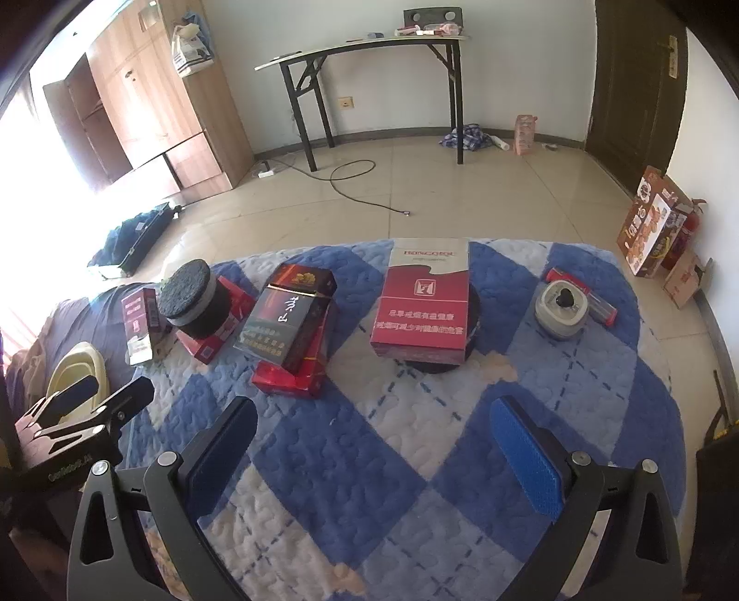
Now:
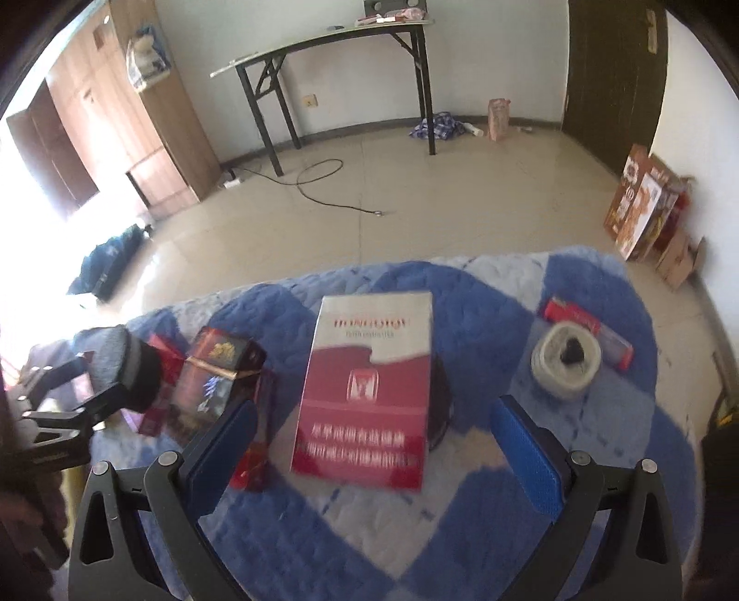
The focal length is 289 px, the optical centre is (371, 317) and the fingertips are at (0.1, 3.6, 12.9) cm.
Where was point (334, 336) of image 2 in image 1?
[404, 260]
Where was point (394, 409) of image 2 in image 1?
[446, 300]
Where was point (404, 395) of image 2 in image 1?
[453, 293]
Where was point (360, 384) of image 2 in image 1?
[423, 286]
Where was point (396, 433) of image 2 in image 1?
[448, 314]
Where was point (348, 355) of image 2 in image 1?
[415, 270]
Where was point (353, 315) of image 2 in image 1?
[417, 249]
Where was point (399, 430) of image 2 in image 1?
[450, 313]
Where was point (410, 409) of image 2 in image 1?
[458, 300]
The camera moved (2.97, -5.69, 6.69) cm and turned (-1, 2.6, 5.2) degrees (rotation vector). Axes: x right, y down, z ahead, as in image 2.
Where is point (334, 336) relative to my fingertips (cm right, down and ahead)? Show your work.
In image 1: (404, 260)
Lens distortion: small
Without the rotation = (404, 260) rotated by (1, -2.6, -5.2) degrees = (385, 253)
Parallax in y = 253 - 336 = -83 px
Pixels from centre = 253 - 317 = -64 px
Depth = (focal length * move down - pixels from centre * move ahead) / parallax = (289 * (-5.69) - (-64) * 6.69) / (-83) = (-1644.41 - (-428.16)) / (-83) = -1216.25 / (-83) = 14.7 cm
Right of the camera = (x - centre x) * depth / focal length = (334 - 371) * 14.7 / 289 = -1.9 cm
Down from the camera = (y - centre y) * depth / focal length = (336 - 317) * 14.7 / 289 = 1.0 cm
Offset = (right, down, depth) - fingertips = (-1.9, 1.0, 14.7) - (0.1, 3.6, 12.9) = (-2.0, -2.6, 1.8) cm
Between the fingers? no
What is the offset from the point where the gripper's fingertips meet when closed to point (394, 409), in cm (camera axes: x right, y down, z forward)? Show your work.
In image 1: (446, 300)
Lens distortion: small
Without the rotation = (446, 300) rotated by (1, -2.6, -5.2) degrees = (430, 289)
Parallax in y = 289 - 409 = -120 px
Pixels from centre = 289 - 317 = -28 px
Depth = (focal length * move down - pixels from centre * move ahead) / parallax = (289 * (-5.69) - (-28) * 6.69) / (-120) = (-1644.41 - (-187.32)) / (-120) = -1457.09 / (-120) = 12.1 cm
Right of the camera ≈ 1.0 cm
Down from the camera ≈ 4.0 cm
Offset = (right, down, depth) - fingertips = (1.0, 4.0, 12.1) - (0.1, 3.6, 12.9) = (0.9, 0.4, -0.8) cm
Between the fingers? yes
